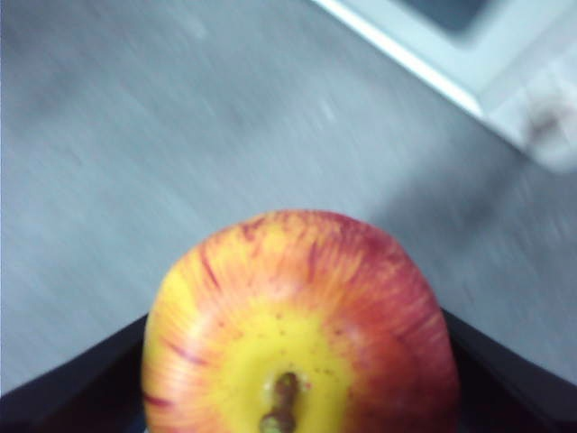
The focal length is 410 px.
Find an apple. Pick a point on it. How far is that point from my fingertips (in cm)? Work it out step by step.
Where the fingertips would meet: at (298, 312), depth ≈ 12.3 cm
Apple: at (297, 329), depth ≈ 6.8 cm
Ahead = object depth - fingertip depth = 6.8 - 12.3 = -5.5 cm
Right of the fingertips ≈ -0.1 cm
Down from the fingertips ≈ -1.0 cm
Straight-line distance = √(ahead² + right² + down²) = √((-5.5)² + (-0.1)² + (-1.0)²) = 5.6 cm
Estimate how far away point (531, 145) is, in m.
0.264
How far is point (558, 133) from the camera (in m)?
0.220
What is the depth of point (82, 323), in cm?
28.0
